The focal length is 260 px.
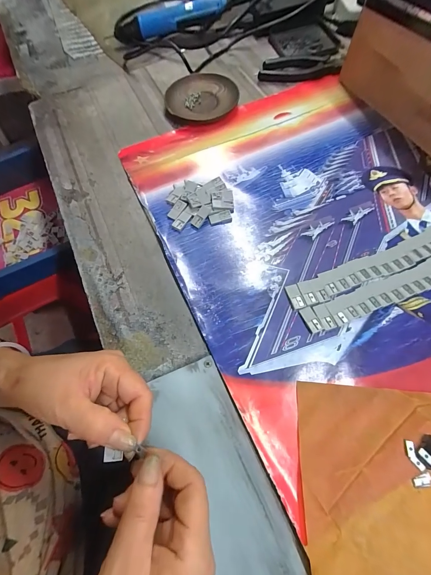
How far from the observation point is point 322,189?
36.4cm

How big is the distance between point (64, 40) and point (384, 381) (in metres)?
0.823

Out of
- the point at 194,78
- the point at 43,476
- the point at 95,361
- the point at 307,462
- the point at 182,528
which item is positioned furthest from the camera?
the point at 194,78

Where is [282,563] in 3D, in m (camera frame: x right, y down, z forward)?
(0.050, 0.210, 0.200)

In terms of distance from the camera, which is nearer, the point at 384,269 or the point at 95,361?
the point at 95,361

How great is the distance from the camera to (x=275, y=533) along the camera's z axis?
0.207 meters

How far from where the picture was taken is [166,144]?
40.2 centimetres

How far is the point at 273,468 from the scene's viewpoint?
0.229 meters

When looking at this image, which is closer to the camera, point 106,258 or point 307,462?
point 307,462

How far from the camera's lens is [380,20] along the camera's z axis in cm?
36.5

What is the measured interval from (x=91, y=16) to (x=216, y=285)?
2.604ft

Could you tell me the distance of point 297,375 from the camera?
0.263m

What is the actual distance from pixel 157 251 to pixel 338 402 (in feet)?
0.826

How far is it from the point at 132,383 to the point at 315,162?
370 millimetres

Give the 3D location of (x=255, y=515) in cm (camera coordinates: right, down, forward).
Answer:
(3.1, 18.3, 21.0)

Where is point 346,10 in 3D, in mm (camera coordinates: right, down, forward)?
(245, -525, 530)

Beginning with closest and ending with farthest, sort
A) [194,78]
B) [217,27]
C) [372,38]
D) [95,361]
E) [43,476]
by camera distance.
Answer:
[95,361], [43,476], [372,38], [194,78], [217,27]

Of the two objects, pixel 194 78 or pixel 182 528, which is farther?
pixel 194 78

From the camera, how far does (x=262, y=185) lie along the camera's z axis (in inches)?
14.53

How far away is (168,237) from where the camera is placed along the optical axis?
1.085 feet

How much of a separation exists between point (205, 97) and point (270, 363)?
0.439m

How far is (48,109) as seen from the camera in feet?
1.477

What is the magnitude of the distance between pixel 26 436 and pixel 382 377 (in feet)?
1.232
